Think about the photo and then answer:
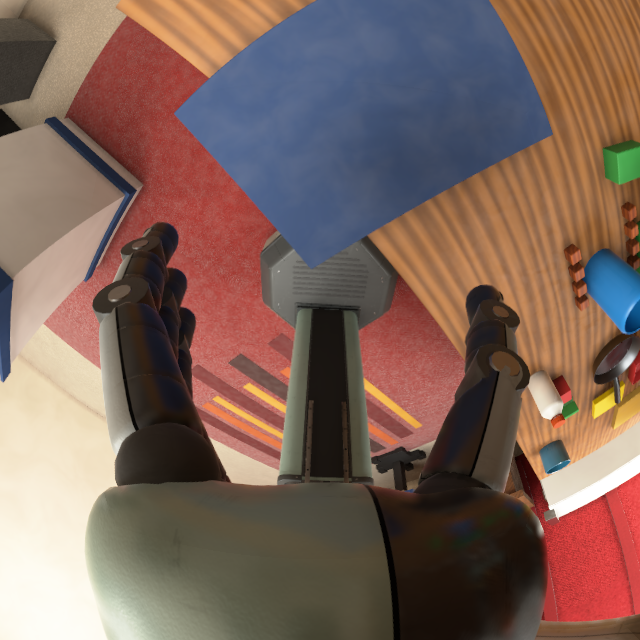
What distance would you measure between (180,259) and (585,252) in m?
1.460

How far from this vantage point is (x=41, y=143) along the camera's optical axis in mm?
664

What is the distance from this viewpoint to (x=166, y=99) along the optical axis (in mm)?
851

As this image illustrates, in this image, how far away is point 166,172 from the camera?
1.046 metres

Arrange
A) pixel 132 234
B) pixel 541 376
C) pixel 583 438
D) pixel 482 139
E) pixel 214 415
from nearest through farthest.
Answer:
1. pixel 482 139
2. pixel 541 376
3. pixel 583 438
4. pixel 132 234
5. pixel 214 415

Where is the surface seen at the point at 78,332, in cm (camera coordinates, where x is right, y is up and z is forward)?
(-166.4, -8.6, 163.8)

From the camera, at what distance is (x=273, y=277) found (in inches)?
42.88

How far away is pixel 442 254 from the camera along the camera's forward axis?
1.281 ft

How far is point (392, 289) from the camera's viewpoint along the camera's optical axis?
116.4 cm

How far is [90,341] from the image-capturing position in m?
1.687

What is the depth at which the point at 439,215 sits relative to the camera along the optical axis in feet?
1.166

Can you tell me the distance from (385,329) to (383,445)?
1290 mm

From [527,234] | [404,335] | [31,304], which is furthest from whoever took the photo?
[404,335]

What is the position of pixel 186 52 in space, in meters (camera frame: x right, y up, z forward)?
(-0.152, 0.304, 0.227)

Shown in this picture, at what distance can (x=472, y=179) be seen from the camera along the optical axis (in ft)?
1.052

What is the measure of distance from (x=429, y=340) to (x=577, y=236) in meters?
1.283

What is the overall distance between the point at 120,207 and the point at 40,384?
7.622 ft

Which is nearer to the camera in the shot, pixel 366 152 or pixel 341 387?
pixel 366 152

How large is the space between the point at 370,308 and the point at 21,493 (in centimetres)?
302.3

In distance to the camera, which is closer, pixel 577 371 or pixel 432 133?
pixel 432 133

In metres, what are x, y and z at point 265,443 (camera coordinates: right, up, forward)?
(-0.453, -1.027, 2.365)

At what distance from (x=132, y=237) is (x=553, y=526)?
3.439m
